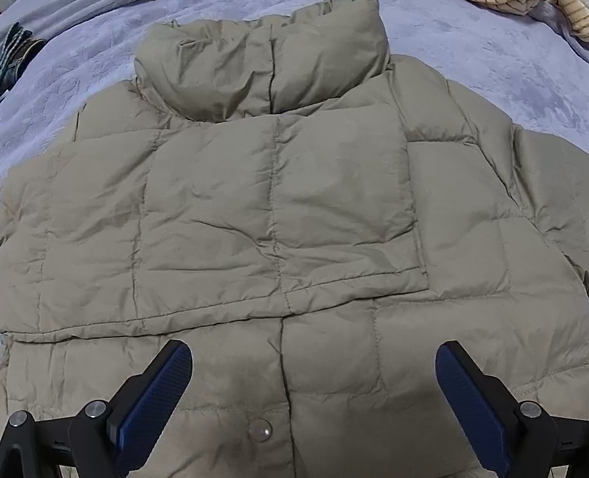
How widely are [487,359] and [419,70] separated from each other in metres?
0.250

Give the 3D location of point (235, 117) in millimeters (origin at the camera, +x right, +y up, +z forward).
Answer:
(-50, 102, 246)

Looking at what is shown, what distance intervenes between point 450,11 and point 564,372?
491 millimetres

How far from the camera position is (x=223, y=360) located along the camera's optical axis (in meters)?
0.184

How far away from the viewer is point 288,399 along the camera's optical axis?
175mm

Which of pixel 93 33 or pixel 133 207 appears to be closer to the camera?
pixel 133 207

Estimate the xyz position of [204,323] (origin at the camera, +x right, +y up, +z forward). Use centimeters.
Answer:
(-5.8, -5.3, 18.9)

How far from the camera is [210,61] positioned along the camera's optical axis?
228 millimetres

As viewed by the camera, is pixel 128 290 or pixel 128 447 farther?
pixel 128 290

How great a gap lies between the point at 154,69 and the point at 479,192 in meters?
0.295

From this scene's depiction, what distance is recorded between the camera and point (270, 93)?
23.8cm

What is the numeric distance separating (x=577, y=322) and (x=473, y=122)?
19.4cm

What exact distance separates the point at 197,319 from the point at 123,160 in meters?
0.141

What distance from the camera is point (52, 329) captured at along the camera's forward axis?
0.599 ft

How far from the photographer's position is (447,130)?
226 millimetres

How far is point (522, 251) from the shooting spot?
18.9 cm

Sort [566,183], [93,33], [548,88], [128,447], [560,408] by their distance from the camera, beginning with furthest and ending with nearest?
[93,33], [548,88], [566,183], [560,408], [128,447]

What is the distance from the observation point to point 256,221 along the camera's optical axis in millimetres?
203

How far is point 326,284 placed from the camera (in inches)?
7.69

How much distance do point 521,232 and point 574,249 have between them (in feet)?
0.211

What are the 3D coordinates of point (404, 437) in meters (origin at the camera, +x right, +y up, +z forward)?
(0.066, -0.121, 0.154)

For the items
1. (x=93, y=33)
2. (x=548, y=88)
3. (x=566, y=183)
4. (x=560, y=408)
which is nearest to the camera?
(x=560, y=408)
